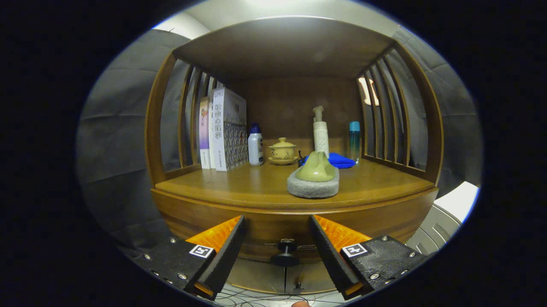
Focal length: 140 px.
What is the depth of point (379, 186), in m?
0.17
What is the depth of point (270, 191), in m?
0.20
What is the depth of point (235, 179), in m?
0.26
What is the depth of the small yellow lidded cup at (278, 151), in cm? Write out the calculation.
Physical span: about 7.5 cm
Endpoints: (269, 151), (295, 151)
Span in the image = 295 - 269 = 26 px
Distance = focal length * physical span / span in the image = 140 * 7.5 / 26 = 40.4 cm
